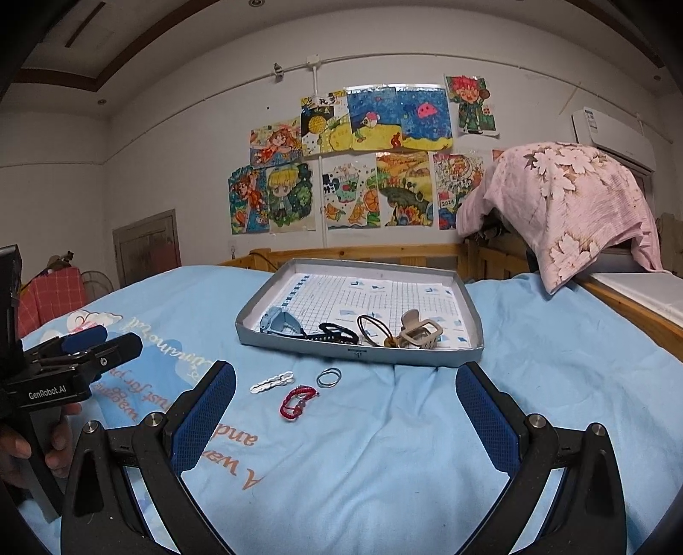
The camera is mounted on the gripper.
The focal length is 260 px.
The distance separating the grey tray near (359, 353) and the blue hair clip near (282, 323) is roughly 12.8 cm.
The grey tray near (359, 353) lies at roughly 32.2 cm from the camera.
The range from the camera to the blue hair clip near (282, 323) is 38.0 cm.
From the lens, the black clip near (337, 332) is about 35.3 cm away.
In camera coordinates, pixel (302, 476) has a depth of 16.4 cm.
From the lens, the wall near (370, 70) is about 101.2 cm away.
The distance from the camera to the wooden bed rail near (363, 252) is 122.7 cm.
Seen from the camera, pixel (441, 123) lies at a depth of 103.0 cm.
